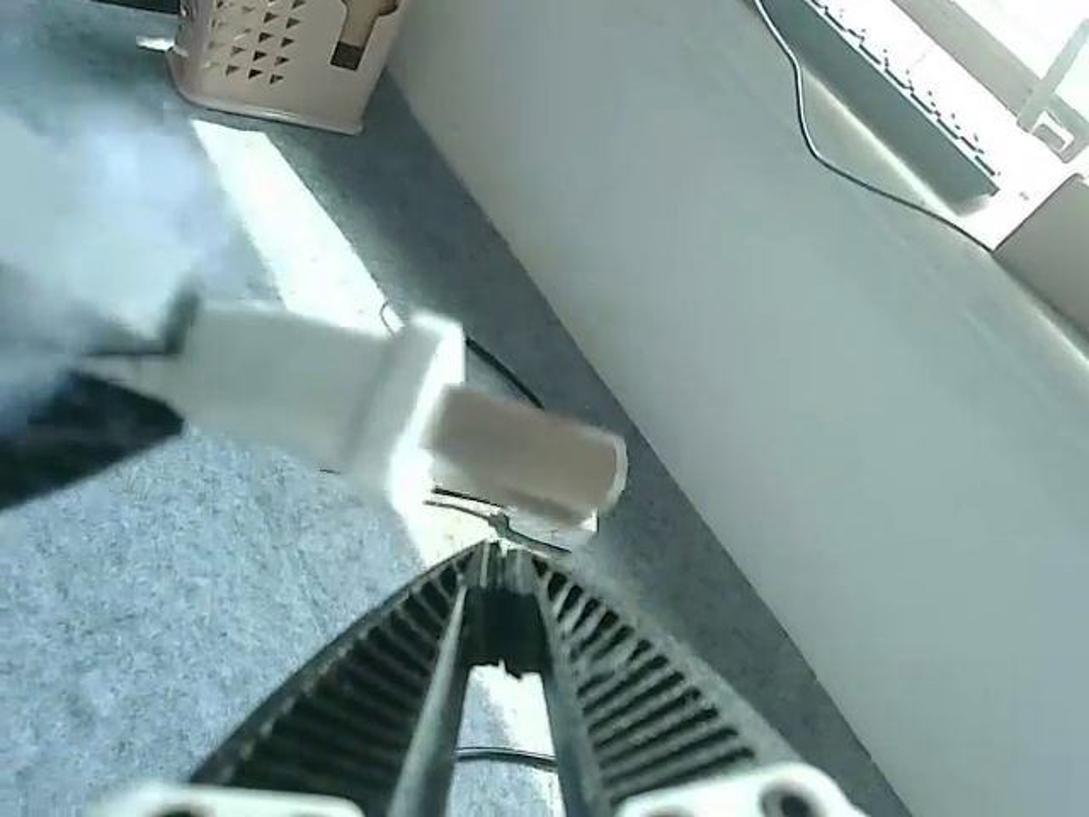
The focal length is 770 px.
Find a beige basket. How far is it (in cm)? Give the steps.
Pixel: (273, 60)
Endpoints: (169, 67), (382, 67)
Size in the image = 382 - 169 = 213 px
True size: about 14.8 cm
Depth = focal length * true size / size in the image = 770 * 14.8 / 213 = 53.5 cm
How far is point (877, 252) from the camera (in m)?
0.43
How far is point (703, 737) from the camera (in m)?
0.09
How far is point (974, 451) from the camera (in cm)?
42.3
